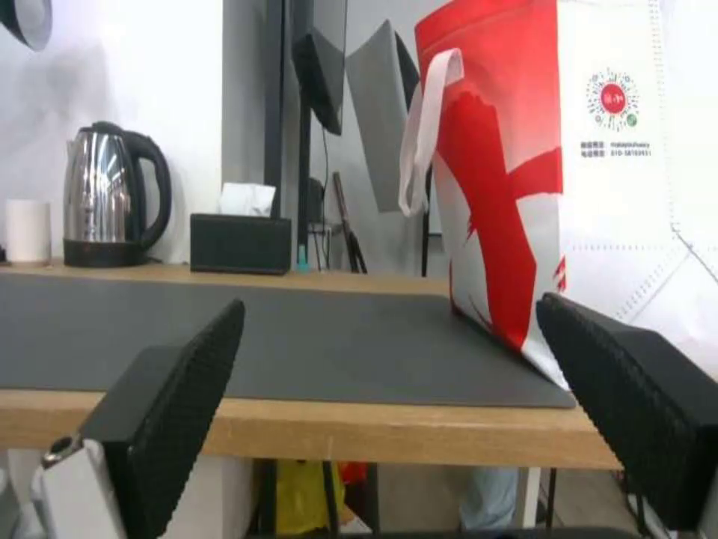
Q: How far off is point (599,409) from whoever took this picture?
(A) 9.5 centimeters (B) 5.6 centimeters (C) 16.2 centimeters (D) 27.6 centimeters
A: (A)
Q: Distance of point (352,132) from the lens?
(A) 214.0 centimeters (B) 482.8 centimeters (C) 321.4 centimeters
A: (C)
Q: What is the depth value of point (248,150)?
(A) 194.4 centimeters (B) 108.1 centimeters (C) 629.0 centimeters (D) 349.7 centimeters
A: (B)
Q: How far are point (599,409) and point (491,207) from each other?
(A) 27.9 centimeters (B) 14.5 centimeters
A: (A)
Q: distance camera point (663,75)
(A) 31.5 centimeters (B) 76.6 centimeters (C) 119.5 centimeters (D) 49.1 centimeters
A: (A)
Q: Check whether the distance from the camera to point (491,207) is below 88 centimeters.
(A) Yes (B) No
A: (A)
